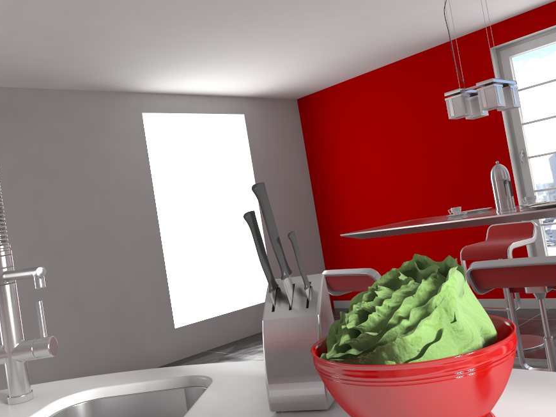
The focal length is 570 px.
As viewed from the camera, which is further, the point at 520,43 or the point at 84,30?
the point at 520,43

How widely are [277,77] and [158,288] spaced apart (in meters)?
2.41

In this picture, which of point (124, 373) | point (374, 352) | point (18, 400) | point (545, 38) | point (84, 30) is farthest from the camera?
point (545, 38)

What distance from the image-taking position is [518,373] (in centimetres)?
82

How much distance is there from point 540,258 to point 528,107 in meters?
3.40

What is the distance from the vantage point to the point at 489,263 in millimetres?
2278

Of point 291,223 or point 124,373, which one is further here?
point 291,223

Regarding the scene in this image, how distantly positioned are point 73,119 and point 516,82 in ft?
11.9

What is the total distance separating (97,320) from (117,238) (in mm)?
738

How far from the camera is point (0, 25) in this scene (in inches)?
135

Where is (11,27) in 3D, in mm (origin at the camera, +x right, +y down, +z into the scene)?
(-1649, -1122, 3486)

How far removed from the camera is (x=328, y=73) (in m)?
5.97

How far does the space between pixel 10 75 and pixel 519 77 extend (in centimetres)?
435

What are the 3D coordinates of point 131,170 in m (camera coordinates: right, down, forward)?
(-1.38, -0.36, 5.34)

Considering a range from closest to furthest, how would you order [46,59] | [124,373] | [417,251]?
1. [124,373]
2. [46,59]
3. [417,251]

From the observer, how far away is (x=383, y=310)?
62 centimetres

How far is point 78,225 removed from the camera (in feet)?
16.2

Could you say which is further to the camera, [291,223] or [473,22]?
[291,223]

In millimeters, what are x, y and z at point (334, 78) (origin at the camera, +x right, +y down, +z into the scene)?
(624, -1434, 6212)

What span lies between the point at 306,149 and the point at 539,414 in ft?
20.9

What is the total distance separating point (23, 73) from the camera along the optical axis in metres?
4.40

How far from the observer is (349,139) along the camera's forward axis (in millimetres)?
6467

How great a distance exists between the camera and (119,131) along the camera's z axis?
529 cm
